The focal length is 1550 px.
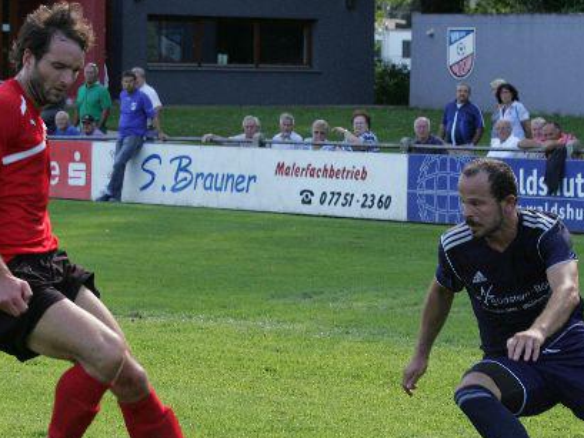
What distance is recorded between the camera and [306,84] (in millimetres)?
40184

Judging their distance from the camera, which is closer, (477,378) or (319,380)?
(477,378)

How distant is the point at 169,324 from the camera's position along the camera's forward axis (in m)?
11.8

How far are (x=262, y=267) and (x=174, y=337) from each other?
4.47 meters

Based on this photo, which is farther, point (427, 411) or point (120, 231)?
point (120, 231)

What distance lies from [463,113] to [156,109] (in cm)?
477

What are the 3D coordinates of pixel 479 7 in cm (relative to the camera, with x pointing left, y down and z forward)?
(-734, -829, 6092)

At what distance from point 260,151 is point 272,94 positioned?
17.8 metres

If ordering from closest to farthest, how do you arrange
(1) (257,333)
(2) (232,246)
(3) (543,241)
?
(3) (543,241) → (1) (257,333) → (2) (232,246)

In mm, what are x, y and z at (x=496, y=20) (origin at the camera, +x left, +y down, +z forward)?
(-5129, -4984, 38998)

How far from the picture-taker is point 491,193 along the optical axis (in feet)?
20.2

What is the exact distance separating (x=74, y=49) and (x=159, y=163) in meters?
17.2

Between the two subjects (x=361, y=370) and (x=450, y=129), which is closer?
(x=361, y=370)

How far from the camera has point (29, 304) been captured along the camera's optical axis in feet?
19.4

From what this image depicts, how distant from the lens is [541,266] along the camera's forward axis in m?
6.31

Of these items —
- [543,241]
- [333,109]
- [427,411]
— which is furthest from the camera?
[333,109]

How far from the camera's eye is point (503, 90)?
20.1 m

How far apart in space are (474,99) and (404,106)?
272cm

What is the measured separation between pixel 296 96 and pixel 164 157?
670 inches

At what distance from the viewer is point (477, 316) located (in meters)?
6.60

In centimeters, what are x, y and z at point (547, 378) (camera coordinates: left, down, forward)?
(-105, 66, 633)

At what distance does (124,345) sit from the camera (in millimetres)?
6022

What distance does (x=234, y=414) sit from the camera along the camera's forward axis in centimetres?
842
